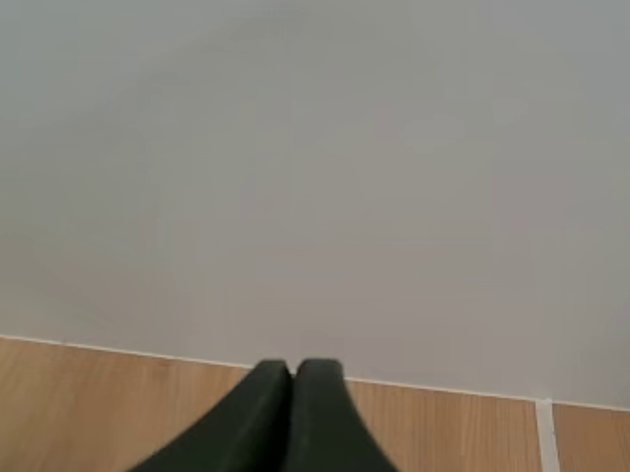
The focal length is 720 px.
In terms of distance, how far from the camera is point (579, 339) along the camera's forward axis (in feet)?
1.521

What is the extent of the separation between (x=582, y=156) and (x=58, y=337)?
38.5 centimetres

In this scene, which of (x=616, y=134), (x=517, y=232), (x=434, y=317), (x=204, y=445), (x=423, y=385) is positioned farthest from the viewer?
(x=423, y=385)

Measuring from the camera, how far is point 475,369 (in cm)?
50.0

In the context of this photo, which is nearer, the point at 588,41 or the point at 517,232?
the point at 588,41

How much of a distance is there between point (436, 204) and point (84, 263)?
231 mm

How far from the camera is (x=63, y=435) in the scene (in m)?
0.487

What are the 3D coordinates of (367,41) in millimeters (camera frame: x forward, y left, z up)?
(333, -25, 92)

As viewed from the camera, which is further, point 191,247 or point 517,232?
point 191,247

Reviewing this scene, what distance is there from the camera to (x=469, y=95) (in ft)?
1.133

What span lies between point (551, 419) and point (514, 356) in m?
0.060

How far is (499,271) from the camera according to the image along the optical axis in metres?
0.429

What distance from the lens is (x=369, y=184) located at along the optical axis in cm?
39.4

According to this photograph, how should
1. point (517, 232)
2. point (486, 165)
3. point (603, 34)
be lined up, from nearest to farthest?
point (603, 34)
point (486, 165)
point (517, 232)

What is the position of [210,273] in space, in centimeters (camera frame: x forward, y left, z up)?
(46.5, 6.5, -2.3)

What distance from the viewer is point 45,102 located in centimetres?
38.6

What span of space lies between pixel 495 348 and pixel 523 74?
21.6 cm

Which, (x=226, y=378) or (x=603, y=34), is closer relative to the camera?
(x=603, y=34)

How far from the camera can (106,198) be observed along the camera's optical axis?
0.430 meters

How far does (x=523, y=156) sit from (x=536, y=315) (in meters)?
0.131

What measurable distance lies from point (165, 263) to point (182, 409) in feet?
0.356

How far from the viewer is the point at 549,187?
1.245 feet

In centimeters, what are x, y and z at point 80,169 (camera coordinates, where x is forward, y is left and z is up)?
(41.6, 13.1, 3.8)
